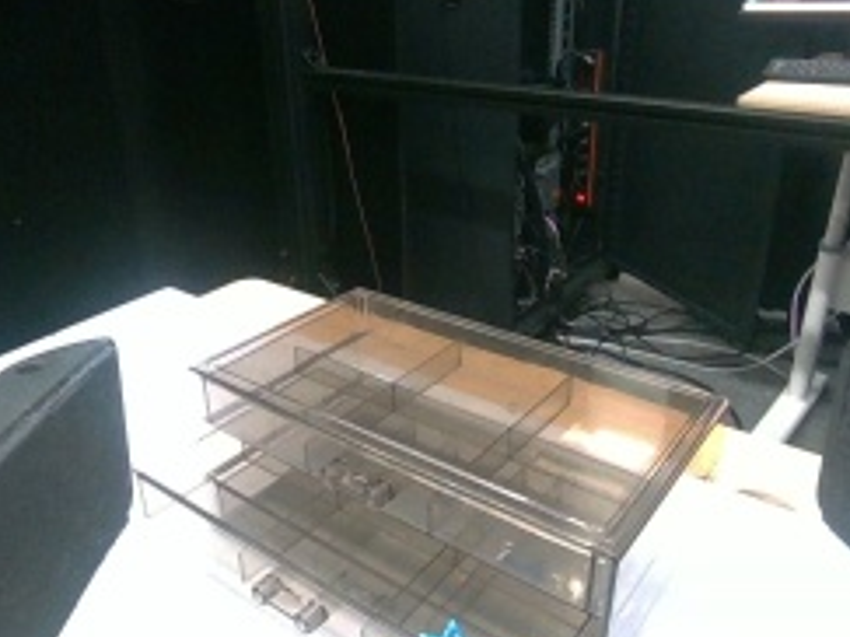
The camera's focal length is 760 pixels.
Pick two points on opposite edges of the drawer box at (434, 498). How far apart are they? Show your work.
Real size ≈ 21.9 cm
Opposite edges: (208, 408), (637, 580)
Size in pixels = sqrt((637 - 208)^2 + (580 - 408)^2) = 462 px
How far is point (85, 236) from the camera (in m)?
1.350
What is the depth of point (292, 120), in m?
1.541
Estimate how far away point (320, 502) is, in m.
0.383
